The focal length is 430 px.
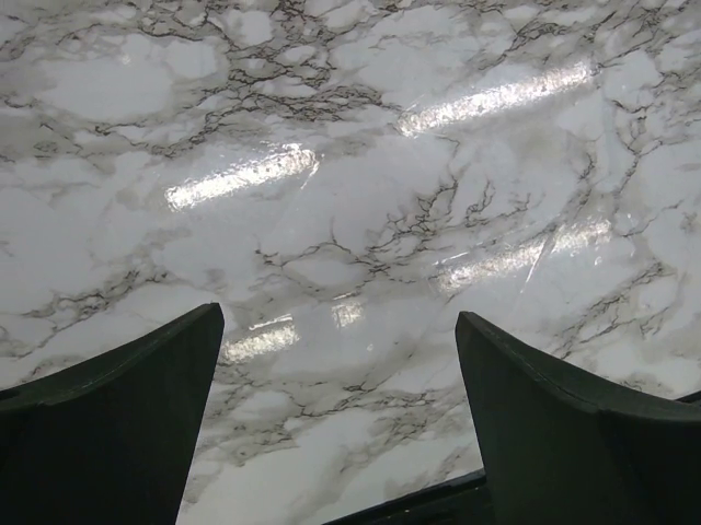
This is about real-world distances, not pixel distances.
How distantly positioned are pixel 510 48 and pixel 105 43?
26.5cm

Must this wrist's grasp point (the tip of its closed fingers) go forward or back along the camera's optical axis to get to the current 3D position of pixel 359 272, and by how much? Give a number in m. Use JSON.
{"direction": "forward", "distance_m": 0.158}

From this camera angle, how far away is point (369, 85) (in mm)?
287

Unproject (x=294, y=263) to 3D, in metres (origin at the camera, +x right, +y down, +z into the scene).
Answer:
(-0.042, -0.003, 0.301)

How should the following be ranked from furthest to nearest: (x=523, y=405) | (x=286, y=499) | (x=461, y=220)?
(x=286, y=499) → (x=461, y=220) → (x=523, y=405)

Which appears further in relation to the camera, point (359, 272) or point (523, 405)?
point (359, 272)

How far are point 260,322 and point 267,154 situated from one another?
11.6 cm

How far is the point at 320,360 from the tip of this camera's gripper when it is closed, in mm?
174

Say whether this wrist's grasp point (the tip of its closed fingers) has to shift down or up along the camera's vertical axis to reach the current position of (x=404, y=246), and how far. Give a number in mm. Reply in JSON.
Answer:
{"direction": "up", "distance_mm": 34}

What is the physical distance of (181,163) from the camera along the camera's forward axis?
28.3 centimetres

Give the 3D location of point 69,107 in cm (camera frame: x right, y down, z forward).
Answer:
(-18.1, -10.2, 27.1)

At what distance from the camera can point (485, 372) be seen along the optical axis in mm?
114

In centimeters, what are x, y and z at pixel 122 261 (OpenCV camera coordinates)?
(-15.7, -0.4, 29.0)

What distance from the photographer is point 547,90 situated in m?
0.30

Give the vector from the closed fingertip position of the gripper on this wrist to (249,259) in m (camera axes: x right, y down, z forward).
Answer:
(-0.066, -0.024, 0.149)

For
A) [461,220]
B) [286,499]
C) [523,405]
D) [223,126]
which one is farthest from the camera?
[286,499]

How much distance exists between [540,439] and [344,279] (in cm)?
23.0

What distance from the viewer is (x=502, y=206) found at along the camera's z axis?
30.9 centimetres

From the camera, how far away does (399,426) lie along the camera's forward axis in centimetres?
32.9

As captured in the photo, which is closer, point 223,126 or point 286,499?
point 223,126

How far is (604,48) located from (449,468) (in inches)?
13.08

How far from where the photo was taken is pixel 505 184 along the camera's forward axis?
307mm

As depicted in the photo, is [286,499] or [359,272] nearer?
[359,272]

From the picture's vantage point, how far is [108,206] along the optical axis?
28.3 cm

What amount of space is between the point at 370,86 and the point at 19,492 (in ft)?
0.92

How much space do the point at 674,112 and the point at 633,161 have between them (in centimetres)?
4.5

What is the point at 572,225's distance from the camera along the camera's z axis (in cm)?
31.6
